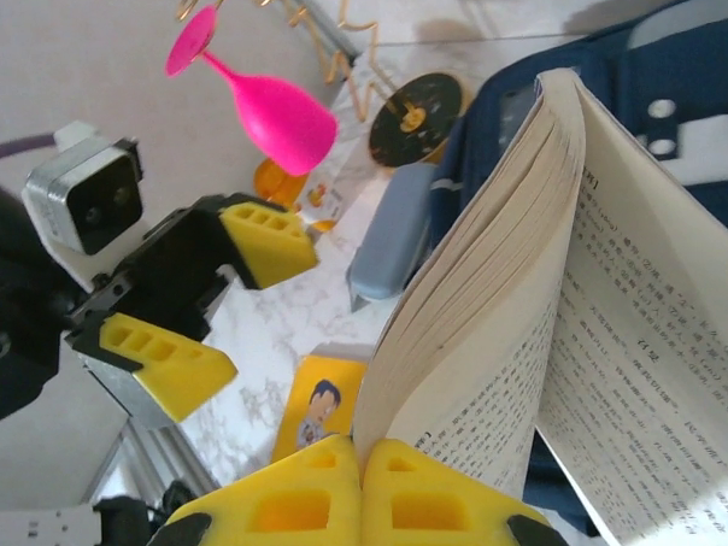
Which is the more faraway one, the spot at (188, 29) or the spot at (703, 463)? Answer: spot at (188, 29)
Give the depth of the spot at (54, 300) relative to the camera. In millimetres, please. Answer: 291
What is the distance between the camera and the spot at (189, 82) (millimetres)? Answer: 726
